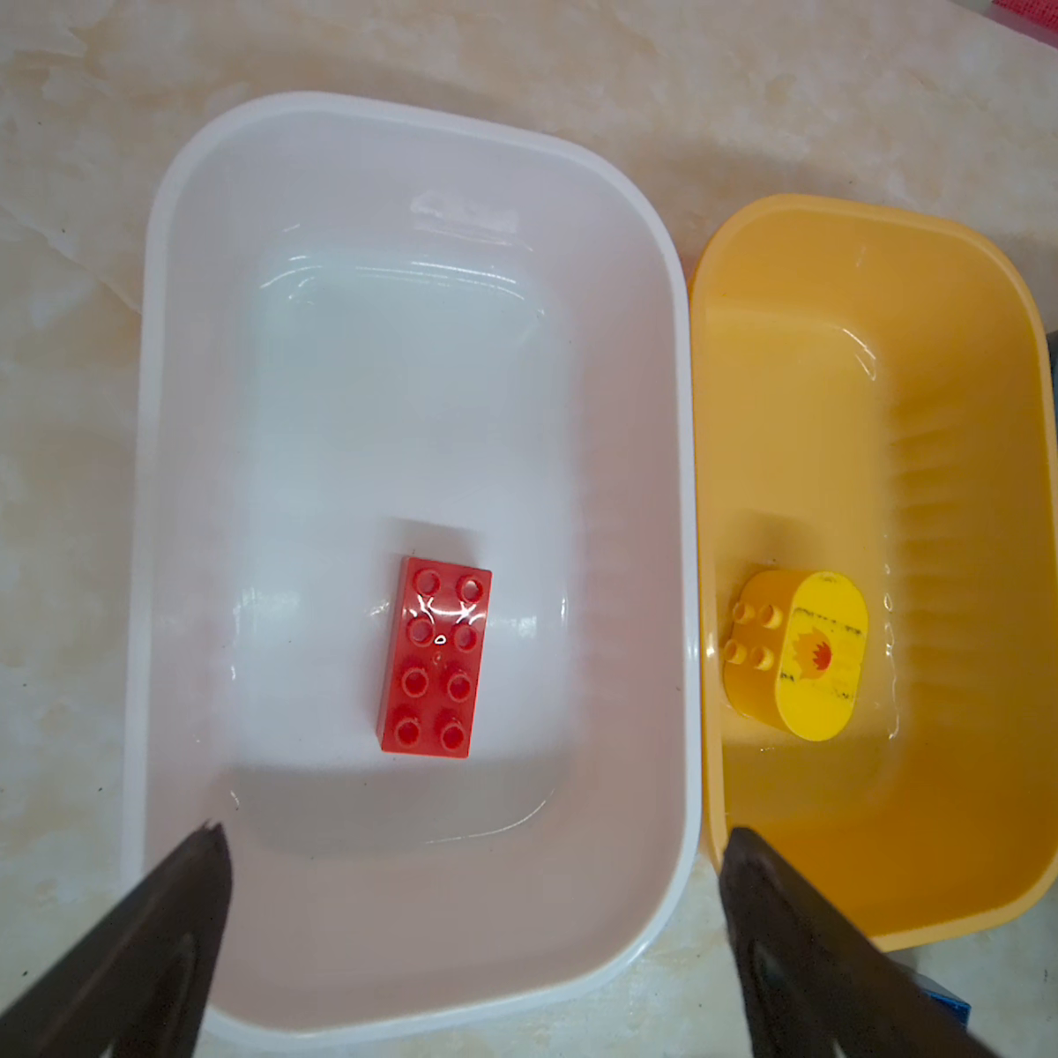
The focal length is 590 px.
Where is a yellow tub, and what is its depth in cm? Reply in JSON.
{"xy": [871, 372], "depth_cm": 29.0}
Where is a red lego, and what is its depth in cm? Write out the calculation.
Pixel: (425, 707)
Endpoints: (389, 653), (480, 665)
Apparent size = √((480 − 389)² + (665 − 653)²) = 92 px
Real size ≈ 3.3 cm
Distance = focal length × real size / apparent size = 590 × 3.3 / 92 = 21.2 cm
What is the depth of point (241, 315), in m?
0.220
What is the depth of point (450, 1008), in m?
0.163
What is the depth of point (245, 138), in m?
0.167
